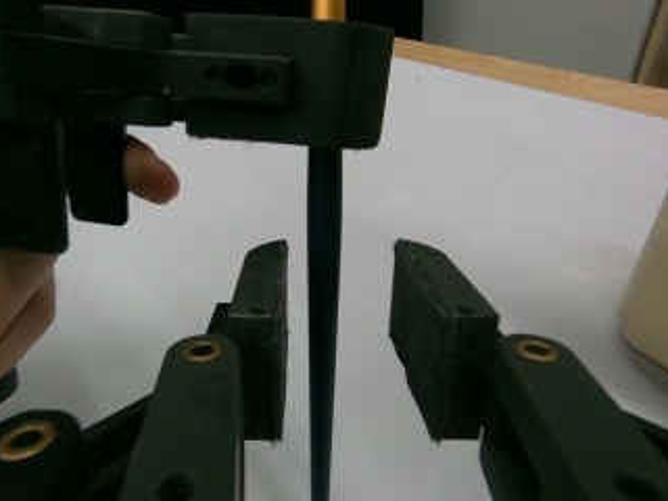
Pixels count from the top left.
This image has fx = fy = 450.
### How much distance separates the camera from the brush located at (326, 345)? Round it.
10 cm

### How far is the brush located at (326, 345) away from the point at (205, 301)? Round it.
19 cm

### how far is the point at (639, 82) from the point at (416, 470) in real life
Round it.
145 cm

### Given the point at (24, 245) and the point at (639, 82), return the one closer to the camera.
the point at (24, 245)

### What is the depth value of the point at (205, 301)? Round it.
27 cm

### Estimate depth: the point at (86, 241). Round it.
33 cm

